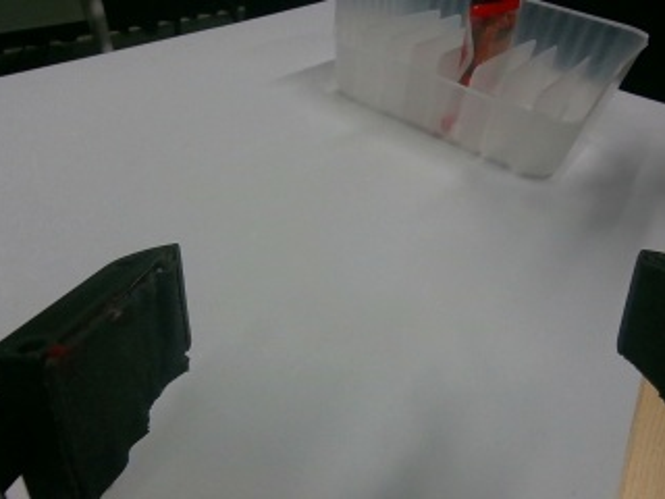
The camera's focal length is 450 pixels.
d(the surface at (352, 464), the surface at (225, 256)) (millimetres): 130
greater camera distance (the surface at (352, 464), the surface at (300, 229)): surface at (300, 229)
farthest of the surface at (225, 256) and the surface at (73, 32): surface at (73, 32)
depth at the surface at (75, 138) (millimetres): 328
